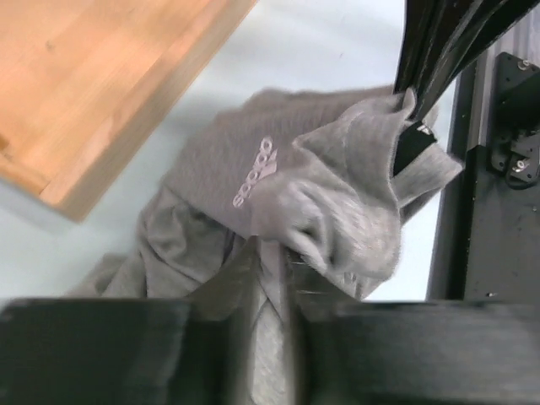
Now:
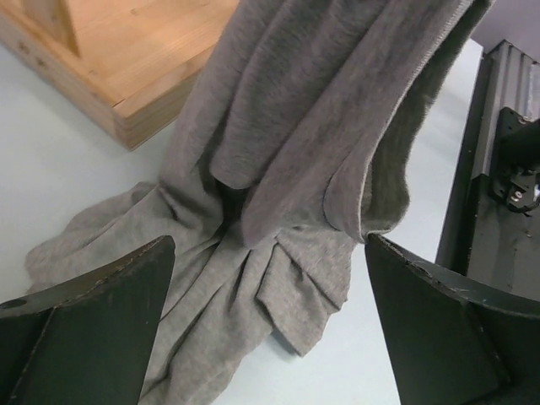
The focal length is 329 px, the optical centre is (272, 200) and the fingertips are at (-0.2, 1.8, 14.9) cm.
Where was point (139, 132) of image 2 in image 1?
[81, 204]
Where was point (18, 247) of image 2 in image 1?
out of view
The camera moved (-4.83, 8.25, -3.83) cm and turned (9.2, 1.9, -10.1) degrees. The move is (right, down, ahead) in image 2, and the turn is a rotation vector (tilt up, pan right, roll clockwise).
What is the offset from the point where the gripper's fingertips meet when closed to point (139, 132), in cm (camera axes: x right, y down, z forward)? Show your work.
Same point in image 1: (81, 204)
Lens distortion: small
Without the rotation = (81, 204) rotated by (-9.2, -1.9, 10.1) degrees = (62, 222)
Disparity in y = 222 − 132 = 90 px
Pixels from centre = 222 − 200 = 22 px
Depth = (focal length × move down − pixels from centre × move ahead) ÷ disparity = (329 × 8.25 − 22 × (-3.83)) ÷ 90 = (2714.25 − (-84.26)) ÷ 90 = 2798.51 ÷ 90 = 31.1 cm
Right of the camera = (x − centre x) × depth ÷ focal length = (139 − 272) × 31.1 ÷ 329 = -12.6 cm
Down from the camera = (y − centre y) × depth ÷ focal length = (132 − 200) × 31.1 ÷ 329 = -6.4 cm
Offset = (right, down, depth) − fingertips = (-12.6, -6.4, 31.1) − (-0.2, 1.8, 14.9) = (-12.4, -8.2, 16.2) cm
Is that point where the fingertips would close? no
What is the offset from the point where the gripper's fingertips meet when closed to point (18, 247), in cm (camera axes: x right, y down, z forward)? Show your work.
Same point in image 1: out of view, so can't triangulate
Depth by eye ≈ 25.9 cm
Right of the camera ≈ -20.3 cm
Down from the camera ≈ 3.8 cm
Offset = (right, down, depth) − fingertips = (-20.3, 3.8, 25.9) − (-0.2, 1.8, 14.9) = (-20.1, 2.0, 11.0) cm
Is that point where the fingertips would close? no
